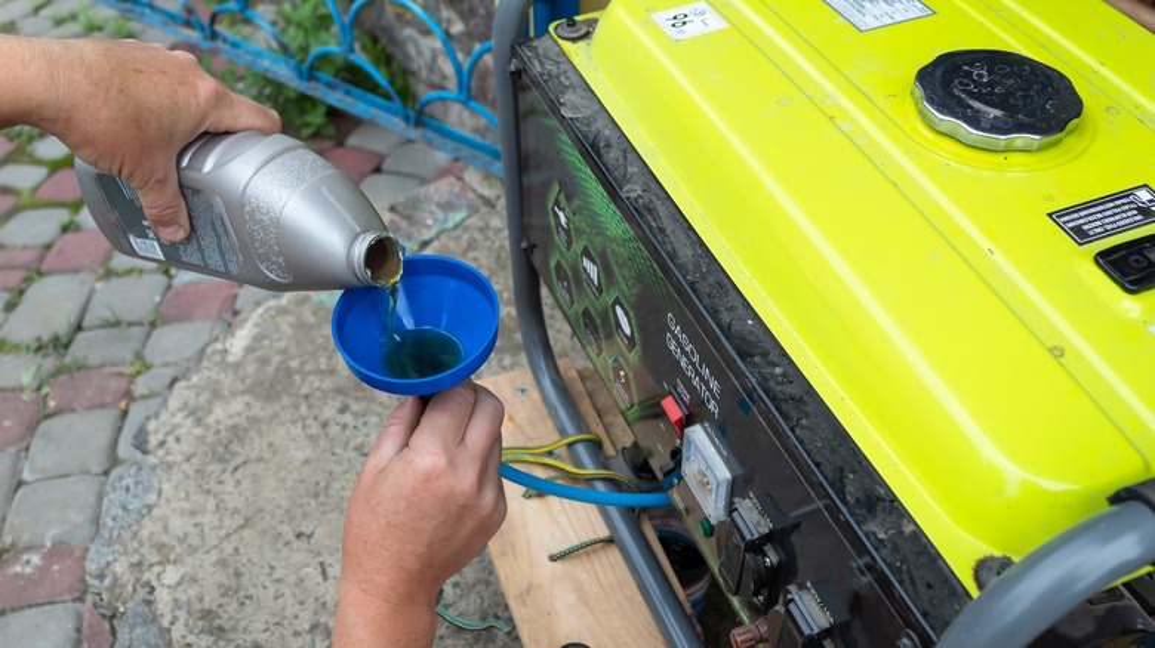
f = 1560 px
**Tell me how far it is between the bottle label near column 187, row 252 and the blue electrical cable near column 585, row 491. Give it in inches.**
12.3 in

**Tell me how far it is between pixel column 973, row 5 and the blue plastic funnel near column 421, row 314. Give it in inches.**
15.2 in

**Tell me how far it is between pixel column 1038, row 308 and the silver oil bottle near column 256, row 218. Give it in inches.**
18.5 in

**Tell me how far it is between the black fuel cap near column 997, row 99 and pixel column 634, row 14. Give it in inches.**
9.4 in

**I want to know how far the bottle label near column 187, row 252 is from the camera. Give it in inches.**
41.3 in

**Verify: the blue electrical cable near column 585, row 491 has smaller depth from the camera than pixel column 1038, row 308.**
no

